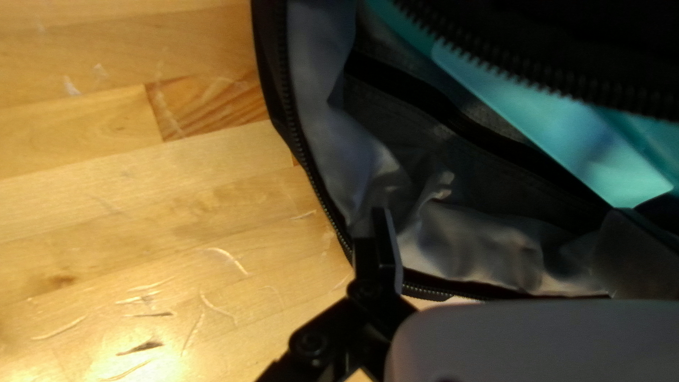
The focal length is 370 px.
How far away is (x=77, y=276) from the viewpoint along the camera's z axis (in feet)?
0.589

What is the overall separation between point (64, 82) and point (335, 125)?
117mm

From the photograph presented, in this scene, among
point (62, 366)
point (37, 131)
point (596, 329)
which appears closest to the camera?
point (596, 329)

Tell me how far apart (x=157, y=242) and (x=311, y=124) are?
100mm

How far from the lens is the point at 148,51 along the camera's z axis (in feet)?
0.556

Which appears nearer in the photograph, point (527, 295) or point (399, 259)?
point (399, 259)

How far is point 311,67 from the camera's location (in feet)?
0.528

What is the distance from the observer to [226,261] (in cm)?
20.4

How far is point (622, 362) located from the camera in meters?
0.069

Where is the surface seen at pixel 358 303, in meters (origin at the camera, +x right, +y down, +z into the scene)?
(0.006, 0.028, 0.102)

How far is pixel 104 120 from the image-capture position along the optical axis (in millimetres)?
169

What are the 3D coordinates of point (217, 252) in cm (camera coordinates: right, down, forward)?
(-6.4, 2.8, 20.2)

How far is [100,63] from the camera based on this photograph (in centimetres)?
16.4

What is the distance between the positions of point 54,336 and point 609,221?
0.250 m

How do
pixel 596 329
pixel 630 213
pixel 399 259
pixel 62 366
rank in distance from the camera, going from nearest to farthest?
pixel 596 329 → pixel 399 259 → pixel 630 213 → pixel 62 366

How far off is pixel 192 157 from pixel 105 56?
0.183 ft

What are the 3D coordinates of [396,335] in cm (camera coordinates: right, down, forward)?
(1.3, 2.9, 7.9)

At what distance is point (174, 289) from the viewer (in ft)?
0.648

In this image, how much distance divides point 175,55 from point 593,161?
0.198 metres

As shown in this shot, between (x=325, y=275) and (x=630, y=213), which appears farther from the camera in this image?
(x=325, y=275)

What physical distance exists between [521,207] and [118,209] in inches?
8.52

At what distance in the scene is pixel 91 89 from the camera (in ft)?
0.541

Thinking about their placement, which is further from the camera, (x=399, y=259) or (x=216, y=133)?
(x=216, y=133)
